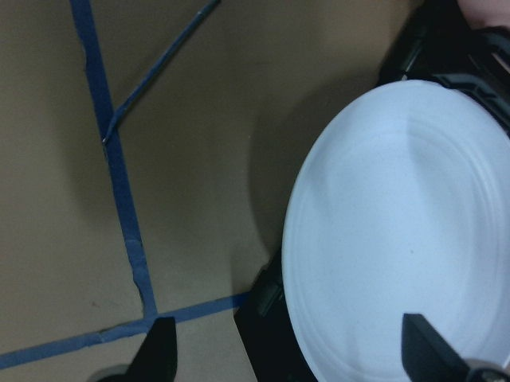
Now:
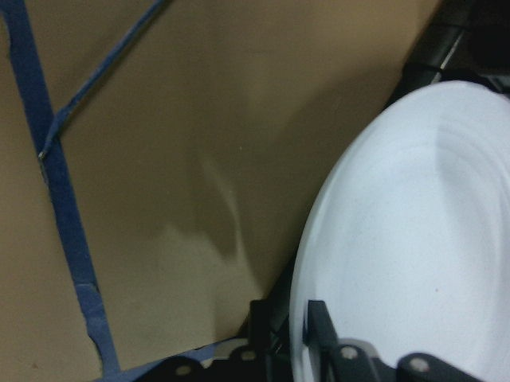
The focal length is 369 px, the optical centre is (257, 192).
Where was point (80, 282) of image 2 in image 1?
[129, 238]
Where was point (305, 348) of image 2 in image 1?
moved
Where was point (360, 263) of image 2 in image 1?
[345, 225]
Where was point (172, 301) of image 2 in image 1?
[197, 258]
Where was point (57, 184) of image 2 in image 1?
[115, 162]
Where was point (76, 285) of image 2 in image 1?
[126, 240]
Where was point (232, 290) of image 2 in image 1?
[245, 251]
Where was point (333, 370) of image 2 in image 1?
on the gripper
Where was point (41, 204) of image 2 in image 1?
[103, 177]
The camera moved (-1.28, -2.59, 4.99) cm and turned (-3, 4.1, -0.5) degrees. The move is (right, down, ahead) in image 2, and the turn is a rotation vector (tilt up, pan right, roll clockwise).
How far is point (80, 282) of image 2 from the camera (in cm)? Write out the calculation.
Match in image 1: (129, 238)
Lens distortion: small
Without the rotation = (129, 238) rotated by (3, -4.1, 0.5) degrees = (99, 218)
Parallax in y = 218 - 282 = -64 px
Pixels from centre = 218 - 192 = 26 px
Depth = (focal length * move down - pixels from centre * move ahead) / parallax = (369 * (-2.59) - 26 * 4.99) / (-64) = (-955.71 - 129.74) / (-64) = -1085.45 / (-64) = 17.0 cm
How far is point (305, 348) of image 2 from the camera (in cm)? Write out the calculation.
Match in image 1: it moved, so can't triangulate
Depth ≈ 13.6 cm
